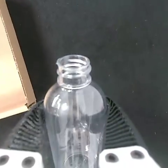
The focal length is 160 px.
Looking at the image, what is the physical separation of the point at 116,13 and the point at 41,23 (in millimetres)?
108

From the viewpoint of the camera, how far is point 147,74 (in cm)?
23.9

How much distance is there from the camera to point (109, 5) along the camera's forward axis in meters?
0.229

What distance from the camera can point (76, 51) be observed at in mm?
227

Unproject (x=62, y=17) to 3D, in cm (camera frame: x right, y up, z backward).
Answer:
(-3.1, 9.3, -22.3)

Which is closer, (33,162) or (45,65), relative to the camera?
(33,162)

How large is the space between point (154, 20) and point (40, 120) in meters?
0.222

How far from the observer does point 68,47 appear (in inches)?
8.89

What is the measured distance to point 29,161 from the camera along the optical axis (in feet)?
0.246

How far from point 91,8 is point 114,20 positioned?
0.121ft

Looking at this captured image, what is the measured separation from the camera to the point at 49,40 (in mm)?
223

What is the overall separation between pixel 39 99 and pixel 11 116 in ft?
0.146

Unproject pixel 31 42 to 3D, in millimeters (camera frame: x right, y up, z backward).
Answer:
(-73, 58, -222)

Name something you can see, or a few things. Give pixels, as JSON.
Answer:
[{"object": "uncapped clear bottle", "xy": [74, 80]}]

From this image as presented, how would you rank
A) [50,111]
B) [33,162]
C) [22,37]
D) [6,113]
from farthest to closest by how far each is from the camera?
[22,37], [6,113], [50,111], [33,162]

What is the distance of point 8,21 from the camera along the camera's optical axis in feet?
0.632

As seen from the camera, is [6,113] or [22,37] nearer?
[6,113]

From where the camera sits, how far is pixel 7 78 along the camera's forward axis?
0.216m
